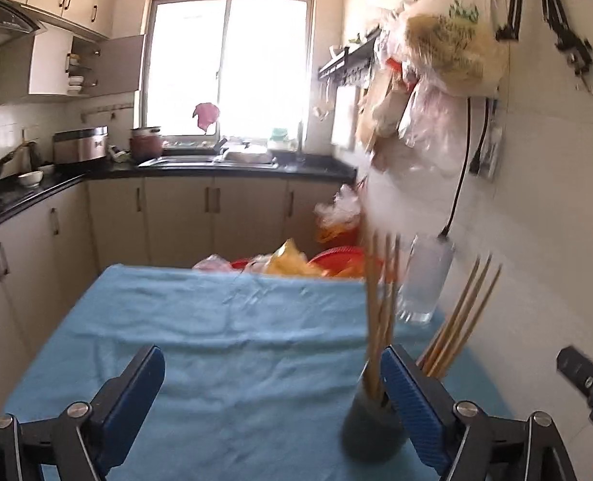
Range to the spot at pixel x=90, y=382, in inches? About 10.9 inches
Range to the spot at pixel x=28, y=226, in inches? About 32.4 inches
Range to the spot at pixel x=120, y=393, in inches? About 2.7 inches
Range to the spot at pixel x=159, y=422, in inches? About 10.1 inches
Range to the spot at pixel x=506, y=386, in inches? About 17.0 inches
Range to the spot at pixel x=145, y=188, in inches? About 53.5 inches
